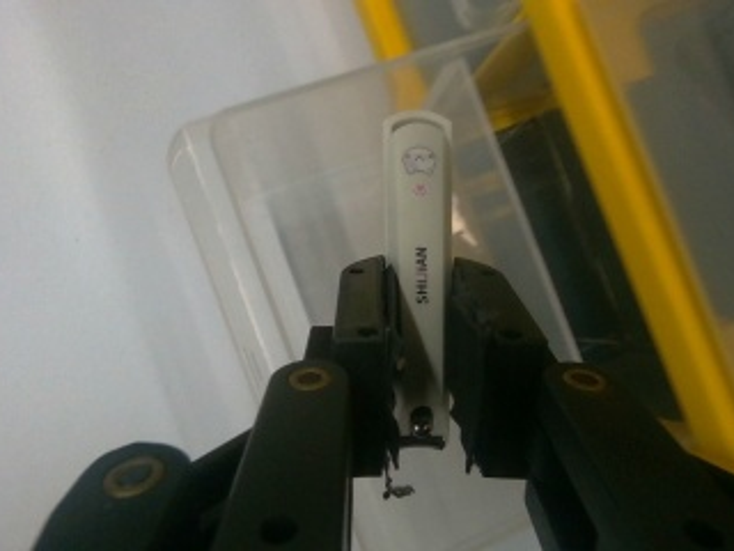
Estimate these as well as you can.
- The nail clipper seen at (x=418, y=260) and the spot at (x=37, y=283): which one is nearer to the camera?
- The nearer one is the nail clipper seen at (x=418, y=260).
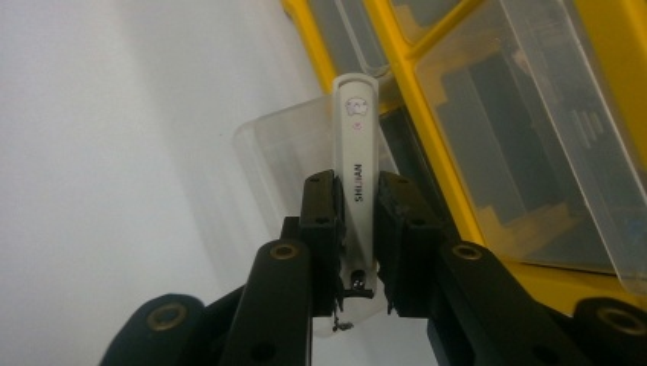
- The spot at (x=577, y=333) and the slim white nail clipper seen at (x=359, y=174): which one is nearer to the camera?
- The nearer one is the spot at (x=577, y=333).
